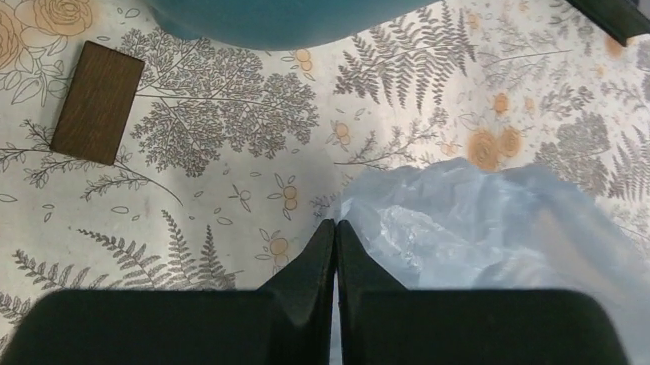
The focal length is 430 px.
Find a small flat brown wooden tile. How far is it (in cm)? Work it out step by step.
Location: (98, 103)
Endpoints: (80, 158), (115, 50)
Size in the image = √((115 - 80)² + (158 - 50)²) = 114 px
Actual size ≈ 6.0 cm
Depth = focal length · actual size / size in the image = 430 · 6.0 / 114 = 22.6 cm
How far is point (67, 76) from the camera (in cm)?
22.6
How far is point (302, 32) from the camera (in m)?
0.20
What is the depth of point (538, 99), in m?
0.44
